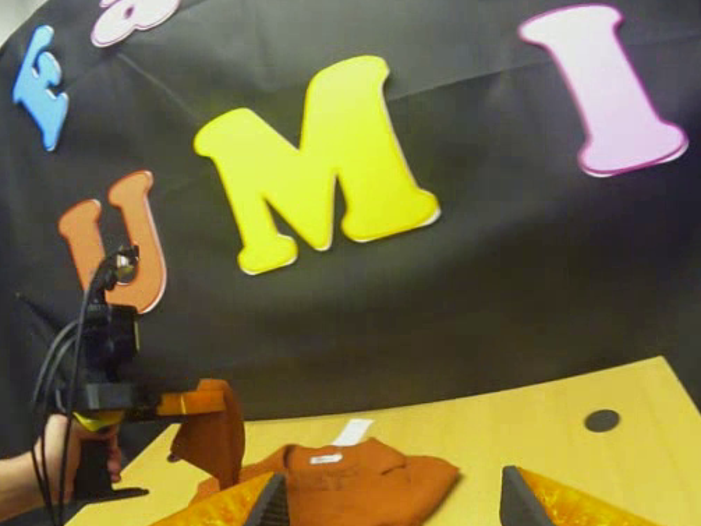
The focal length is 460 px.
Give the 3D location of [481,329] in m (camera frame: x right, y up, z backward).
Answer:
(0.213, -0.123, -0.700)

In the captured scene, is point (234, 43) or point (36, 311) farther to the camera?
point (36, 311)

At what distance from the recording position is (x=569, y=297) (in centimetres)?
64.0

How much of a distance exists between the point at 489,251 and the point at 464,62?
33.5 centimetres

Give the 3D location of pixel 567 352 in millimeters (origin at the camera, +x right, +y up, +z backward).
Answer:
(363, -167, -672)

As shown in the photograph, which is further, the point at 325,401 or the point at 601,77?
the point at 325,401

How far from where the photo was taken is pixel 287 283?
0.761 meters

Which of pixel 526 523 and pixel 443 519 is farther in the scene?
pixel 443 519

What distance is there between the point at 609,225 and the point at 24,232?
1283 millimetres

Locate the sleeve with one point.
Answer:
(211, 444)

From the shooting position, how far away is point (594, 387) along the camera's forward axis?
634mm

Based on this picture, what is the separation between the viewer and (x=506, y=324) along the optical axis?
2.245 feet

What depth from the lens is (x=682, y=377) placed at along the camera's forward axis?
1.990 feet

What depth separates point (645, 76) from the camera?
1.661 ft

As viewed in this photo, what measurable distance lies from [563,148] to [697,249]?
287mm

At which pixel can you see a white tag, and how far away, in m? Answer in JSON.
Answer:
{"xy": [350, 430], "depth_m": 0.763}

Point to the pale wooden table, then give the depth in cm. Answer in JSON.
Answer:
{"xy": [612, 489], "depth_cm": 41.0}

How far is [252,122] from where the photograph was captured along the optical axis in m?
0.716

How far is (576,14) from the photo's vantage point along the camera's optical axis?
1.716 feet

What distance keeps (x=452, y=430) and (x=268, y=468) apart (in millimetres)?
324
